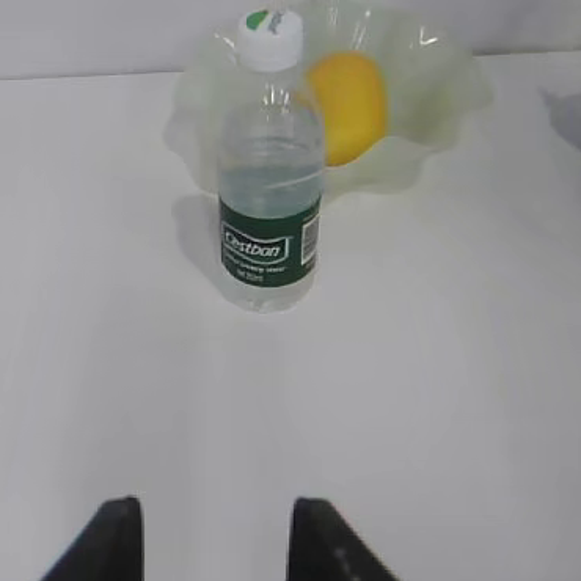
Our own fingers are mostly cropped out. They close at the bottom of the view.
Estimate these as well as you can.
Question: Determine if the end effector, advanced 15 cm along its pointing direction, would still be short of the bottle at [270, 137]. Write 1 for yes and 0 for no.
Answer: 1

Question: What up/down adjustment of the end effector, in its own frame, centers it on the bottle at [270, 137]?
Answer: up: 3.2 cm

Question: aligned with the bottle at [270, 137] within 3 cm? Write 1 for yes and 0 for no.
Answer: 0

